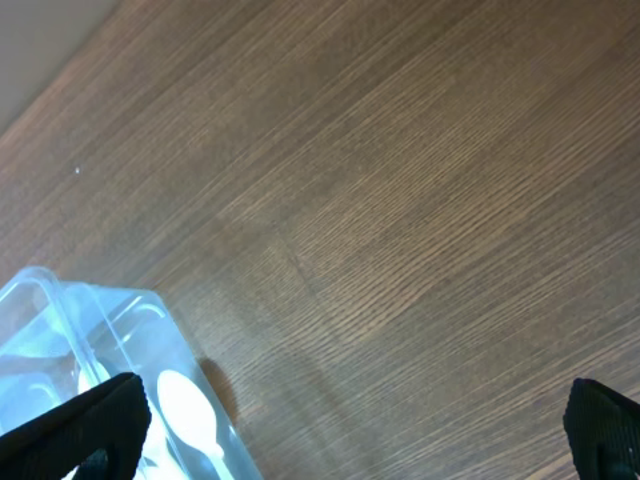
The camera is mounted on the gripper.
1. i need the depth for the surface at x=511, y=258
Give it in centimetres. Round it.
The surface at x=511, y=258 sits about 26 cm away.
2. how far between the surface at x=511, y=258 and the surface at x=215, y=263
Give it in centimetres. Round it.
Around 22 cm, point to point.
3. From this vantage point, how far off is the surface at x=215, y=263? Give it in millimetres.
Close to 343 mm.
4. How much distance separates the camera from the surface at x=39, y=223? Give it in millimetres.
It's 428 mm away.
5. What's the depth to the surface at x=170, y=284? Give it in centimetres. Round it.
Roughly 36 cm from the viewpoint.
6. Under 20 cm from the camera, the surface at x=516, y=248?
nope
